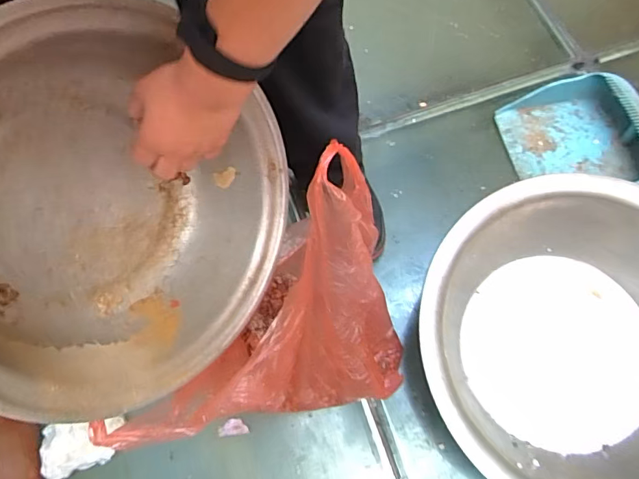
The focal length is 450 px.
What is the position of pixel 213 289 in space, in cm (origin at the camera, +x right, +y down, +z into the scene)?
(-13.1, 6.3, 58.7)

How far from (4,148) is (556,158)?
0.831 m

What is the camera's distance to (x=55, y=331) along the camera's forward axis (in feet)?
1.677

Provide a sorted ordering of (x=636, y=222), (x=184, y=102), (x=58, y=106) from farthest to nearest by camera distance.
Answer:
1. (x=636, y=222)
2. (x=58, y=106)
3. (x=184, y=102)

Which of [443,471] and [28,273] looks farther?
[443,471]

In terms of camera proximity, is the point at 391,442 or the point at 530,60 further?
the point at 530,60

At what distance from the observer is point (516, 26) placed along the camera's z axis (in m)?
0.982

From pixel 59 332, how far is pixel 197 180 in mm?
230

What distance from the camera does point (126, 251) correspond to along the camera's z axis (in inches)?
22.51

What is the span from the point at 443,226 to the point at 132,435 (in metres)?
0.561

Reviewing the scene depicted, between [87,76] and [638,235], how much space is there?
753 millimetres

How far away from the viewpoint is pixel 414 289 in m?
0.763

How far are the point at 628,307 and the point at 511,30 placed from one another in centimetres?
65.1

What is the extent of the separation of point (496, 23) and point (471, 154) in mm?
366

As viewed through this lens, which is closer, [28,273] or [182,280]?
[28,273]

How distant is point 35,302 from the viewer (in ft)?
1.639

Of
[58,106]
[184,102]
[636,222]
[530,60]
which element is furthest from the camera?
[530,60]

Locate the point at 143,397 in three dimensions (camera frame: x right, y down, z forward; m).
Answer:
(-0.176, 0.160, 0.478)

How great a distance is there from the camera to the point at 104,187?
0.534 metres

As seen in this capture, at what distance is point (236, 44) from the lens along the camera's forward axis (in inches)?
12.63

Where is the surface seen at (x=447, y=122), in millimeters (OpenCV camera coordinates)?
(260, -236, 894)

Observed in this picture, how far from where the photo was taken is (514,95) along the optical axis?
86.1 cm

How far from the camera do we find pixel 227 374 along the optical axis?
617 mm
